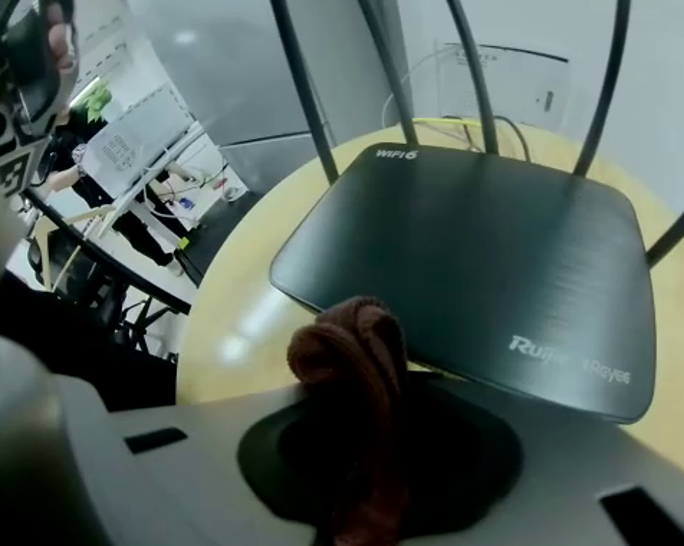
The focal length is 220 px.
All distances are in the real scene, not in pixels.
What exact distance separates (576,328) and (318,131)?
0.230m

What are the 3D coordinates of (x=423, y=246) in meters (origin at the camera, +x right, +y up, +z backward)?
(0.050, 0.016, -0.126)

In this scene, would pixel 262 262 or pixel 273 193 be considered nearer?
pixel 262 262

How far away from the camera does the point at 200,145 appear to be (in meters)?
2.488

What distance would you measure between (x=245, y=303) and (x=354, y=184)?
0.159m

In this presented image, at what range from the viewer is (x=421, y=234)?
0.130 m

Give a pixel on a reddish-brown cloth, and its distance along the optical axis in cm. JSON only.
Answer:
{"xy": [351, 367], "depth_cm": 8.9}

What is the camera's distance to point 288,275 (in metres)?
0.153

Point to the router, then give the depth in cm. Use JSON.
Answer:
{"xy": [486, 259], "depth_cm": 10.7}

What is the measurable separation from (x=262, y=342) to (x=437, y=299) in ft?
0.509

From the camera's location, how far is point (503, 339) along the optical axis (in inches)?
3.35

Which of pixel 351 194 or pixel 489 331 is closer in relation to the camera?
pixel 489 331

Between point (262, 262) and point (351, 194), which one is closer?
point (351, 194)

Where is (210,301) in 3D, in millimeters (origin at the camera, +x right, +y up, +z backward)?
(-154, -33, -243)

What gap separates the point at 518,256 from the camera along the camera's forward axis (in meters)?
0.100

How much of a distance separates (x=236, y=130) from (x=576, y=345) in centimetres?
82.9

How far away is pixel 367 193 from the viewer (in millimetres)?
166

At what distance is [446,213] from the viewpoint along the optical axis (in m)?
0.131

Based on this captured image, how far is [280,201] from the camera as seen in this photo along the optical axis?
289 millimetres
